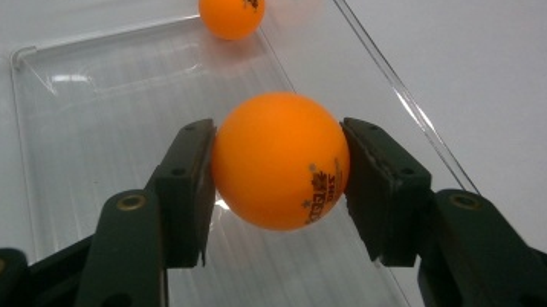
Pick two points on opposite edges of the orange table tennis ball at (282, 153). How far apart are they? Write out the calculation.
Physical size ≈ 3.2 cm
Edge pixels: (264, 226), (297, 95)
Apparent size = √((297 − 264)² + (226 − 95)²) = 135 px
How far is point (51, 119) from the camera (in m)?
0.181
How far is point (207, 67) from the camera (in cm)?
20.9
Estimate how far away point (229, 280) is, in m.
0.157
